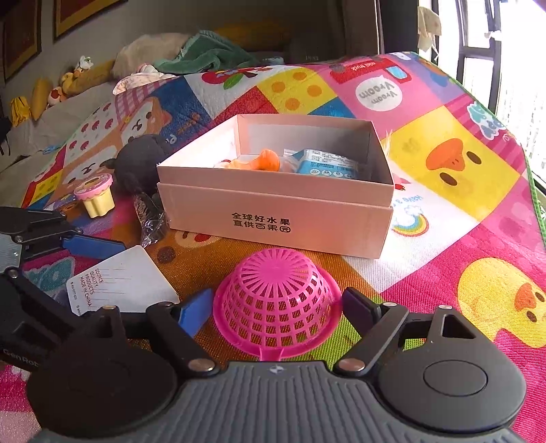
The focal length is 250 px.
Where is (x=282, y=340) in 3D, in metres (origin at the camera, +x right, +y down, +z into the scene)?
(0.003, 0.056, 0.121)

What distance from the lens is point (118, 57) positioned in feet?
2.604

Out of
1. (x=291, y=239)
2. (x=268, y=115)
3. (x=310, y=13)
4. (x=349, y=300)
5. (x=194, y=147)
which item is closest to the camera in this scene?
(x=349, y=300)

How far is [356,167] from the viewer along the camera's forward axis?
244mm

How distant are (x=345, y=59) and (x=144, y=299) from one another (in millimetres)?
740

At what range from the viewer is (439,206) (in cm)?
26.9

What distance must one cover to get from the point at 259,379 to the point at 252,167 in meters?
0.268

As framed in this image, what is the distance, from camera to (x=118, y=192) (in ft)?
1.049

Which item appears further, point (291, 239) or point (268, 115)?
point (268, 115)

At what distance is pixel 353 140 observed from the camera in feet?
1.060

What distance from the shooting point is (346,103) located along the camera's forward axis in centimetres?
36.5

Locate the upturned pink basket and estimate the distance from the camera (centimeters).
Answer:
(276,303), 12.1 centimeters

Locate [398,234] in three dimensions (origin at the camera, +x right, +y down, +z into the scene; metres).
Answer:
(0.120, 0.004, 0.230)

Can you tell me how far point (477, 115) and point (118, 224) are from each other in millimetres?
633

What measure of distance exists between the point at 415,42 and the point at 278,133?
0.875 metres

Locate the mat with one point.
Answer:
[443, 211]

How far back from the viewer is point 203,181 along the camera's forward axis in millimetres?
198

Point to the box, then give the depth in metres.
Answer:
(273, 218), 0.201 metres

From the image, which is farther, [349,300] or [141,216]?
[141,216]

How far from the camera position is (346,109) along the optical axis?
364 mm
